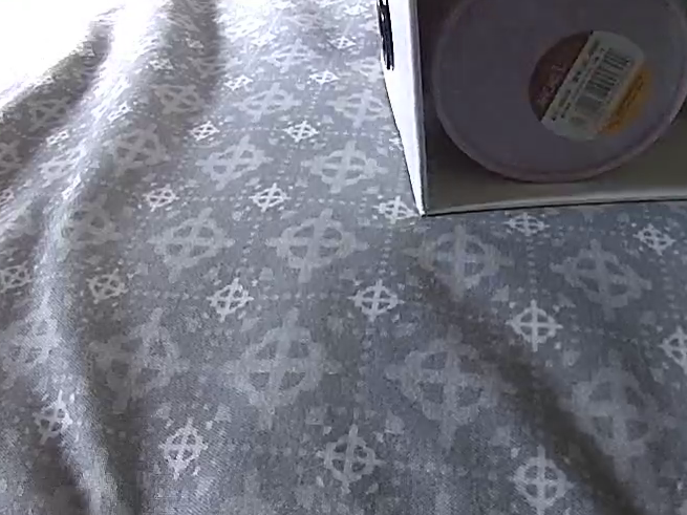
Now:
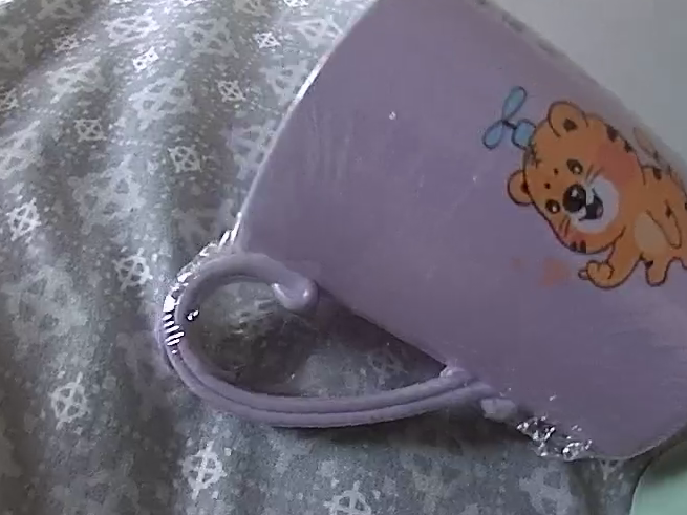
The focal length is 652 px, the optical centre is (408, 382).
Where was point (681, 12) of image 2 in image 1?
out of view
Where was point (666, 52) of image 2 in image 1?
out of view
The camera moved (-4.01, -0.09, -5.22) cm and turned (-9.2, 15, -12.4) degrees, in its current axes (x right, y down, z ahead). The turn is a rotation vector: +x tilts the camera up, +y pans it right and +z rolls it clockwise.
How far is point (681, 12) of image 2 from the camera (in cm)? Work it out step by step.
Match in image 1: out of view, so can't triangulate
Depth by eye ≈ 18.3 cm
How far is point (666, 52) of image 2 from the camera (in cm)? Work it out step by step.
Match in image 1: out of view, so can't triangulate
Depth by eye ≈ 19.7 cm
